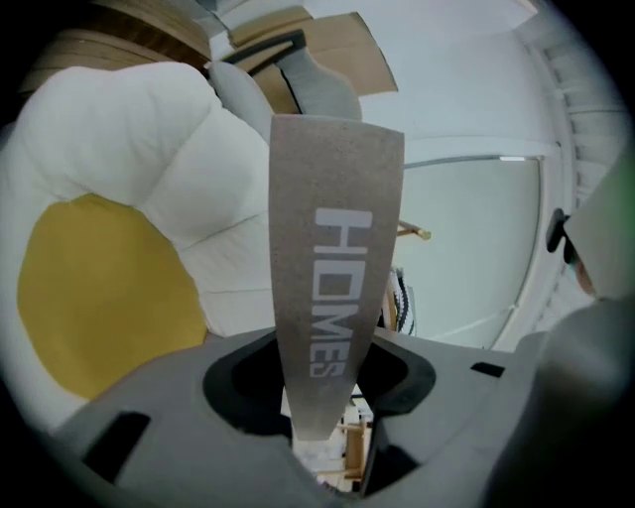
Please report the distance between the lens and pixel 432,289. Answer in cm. 104 centimetres.
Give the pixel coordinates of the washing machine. Washing machine not found.
